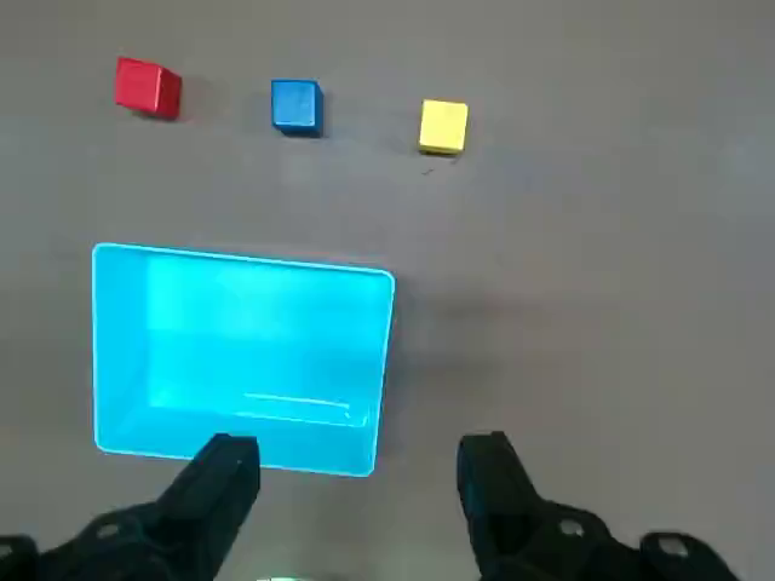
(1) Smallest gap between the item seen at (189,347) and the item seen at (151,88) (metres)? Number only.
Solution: 0.14
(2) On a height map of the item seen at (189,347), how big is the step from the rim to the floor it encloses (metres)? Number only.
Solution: 0.09
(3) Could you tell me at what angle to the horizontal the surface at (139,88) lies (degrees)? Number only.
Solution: 1
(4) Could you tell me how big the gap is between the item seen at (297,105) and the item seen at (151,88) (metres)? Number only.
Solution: 0.11
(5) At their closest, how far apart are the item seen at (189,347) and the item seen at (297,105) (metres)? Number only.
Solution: 0.15
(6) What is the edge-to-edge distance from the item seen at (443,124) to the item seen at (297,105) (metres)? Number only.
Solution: 0.11
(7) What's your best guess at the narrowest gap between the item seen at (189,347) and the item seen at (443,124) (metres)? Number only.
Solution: 0.15
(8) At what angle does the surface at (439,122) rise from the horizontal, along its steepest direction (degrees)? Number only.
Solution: 1
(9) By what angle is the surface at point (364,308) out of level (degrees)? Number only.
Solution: 1
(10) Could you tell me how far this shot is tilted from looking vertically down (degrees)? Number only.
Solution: 10
